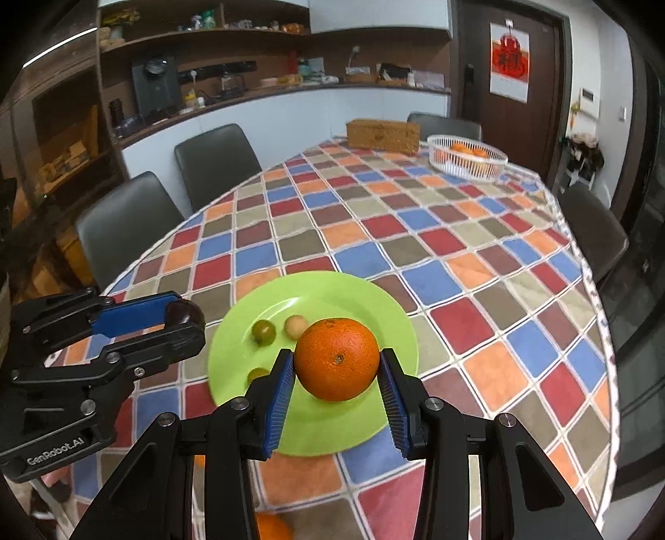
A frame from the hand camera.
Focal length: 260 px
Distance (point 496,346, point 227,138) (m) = 1.220
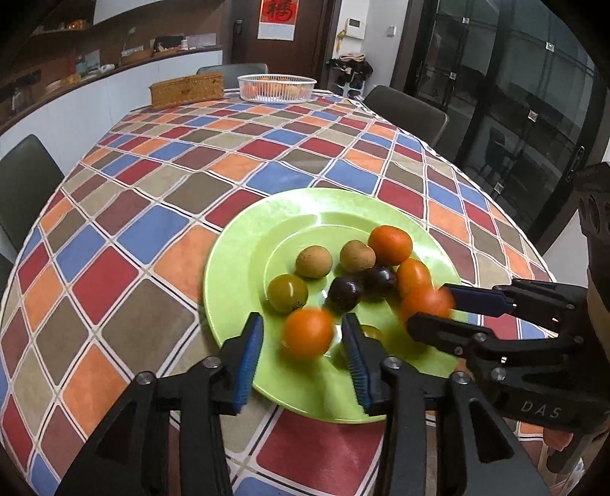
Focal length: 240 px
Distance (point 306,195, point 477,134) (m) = 1.424
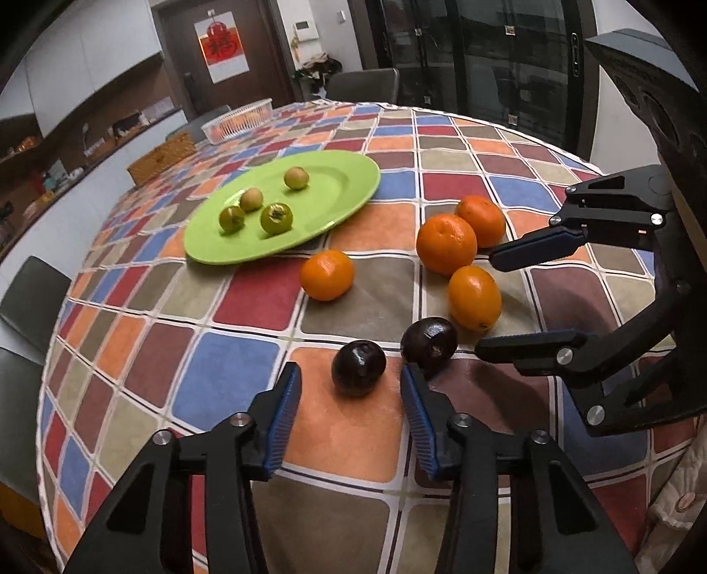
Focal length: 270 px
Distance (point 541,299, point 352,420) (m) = 0.138
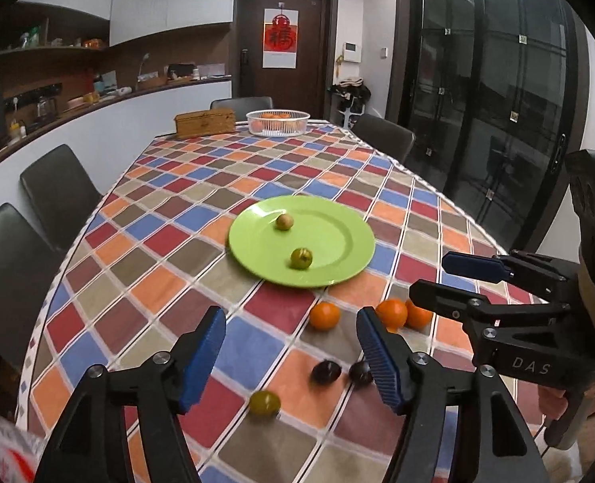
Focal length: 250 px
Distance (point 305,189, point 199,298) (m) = 0.334
